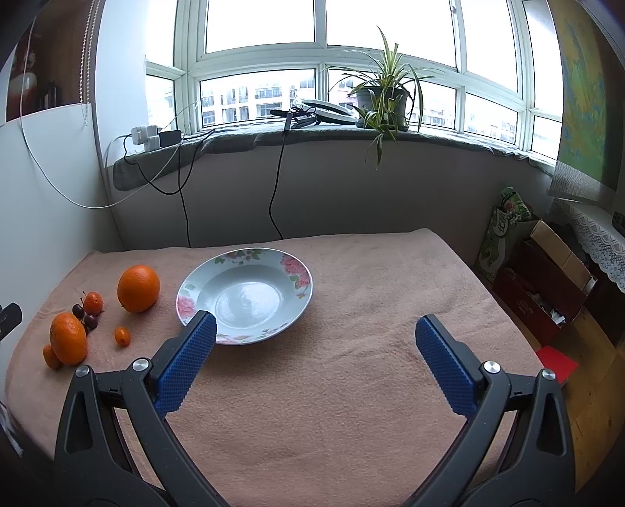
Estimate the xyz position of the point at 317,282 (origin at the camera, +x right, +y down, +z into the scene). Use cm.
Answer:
(0.4, 5.1, 34.1)

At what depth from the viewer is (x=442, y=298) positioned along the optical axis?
296 millimetres

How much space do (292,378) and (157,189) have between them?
1.756 feet

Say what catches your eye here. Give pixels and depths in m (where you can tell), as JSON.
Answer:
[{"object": "plate", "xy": [246, 295], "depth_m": 0.315}, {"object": "potted plant", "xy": [385, 98]}, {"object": "green bag", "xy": [504, 230], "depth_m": 0.584}]

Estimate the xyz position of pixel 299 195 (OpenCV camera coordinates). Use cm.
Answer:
(-3.5, -11.6, 54.6)

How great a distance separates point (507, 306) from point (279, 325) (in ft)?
2.469

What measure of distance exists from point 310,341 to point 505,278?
2.329ft

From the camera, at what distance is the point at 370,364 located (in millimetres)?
220

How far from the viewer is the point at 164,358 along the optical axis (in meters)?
0.067

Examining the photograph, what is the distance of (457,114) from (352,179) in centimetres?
124.1

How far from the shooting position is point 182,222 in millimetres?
540

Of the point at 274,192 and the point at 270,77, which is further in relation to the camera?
the point at 270,77

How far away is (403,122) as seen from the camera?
48.1 centimetres

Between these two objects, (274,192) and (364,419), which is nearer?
(364,419)

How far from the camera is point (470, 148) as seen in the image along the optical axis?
1.721ft

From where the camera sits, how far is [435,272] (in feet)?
1.140

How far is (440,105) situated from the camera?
3.811 feet

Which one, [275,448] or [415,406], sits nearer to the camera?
[275,448]
